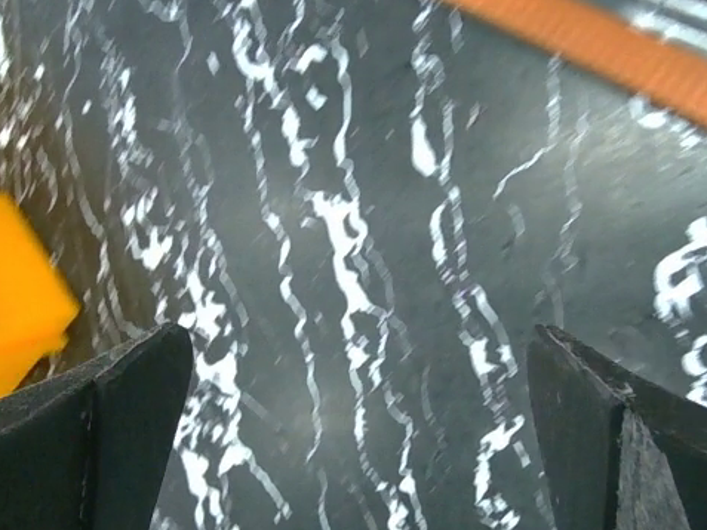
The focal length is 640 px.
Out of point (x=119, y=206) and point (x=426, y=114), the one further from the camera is point (x=119, y=206).
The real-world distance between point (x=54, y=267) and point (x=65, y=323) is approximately 4 centimeters.
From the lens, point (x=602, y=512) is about 10 centimeters away.
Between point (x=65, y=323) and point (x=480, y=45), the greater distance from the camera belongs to point (x=65, y=323).
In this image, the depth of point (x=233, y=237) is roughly 36 centimeters.
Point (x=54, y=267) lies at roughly 43 centimeters from the camera.
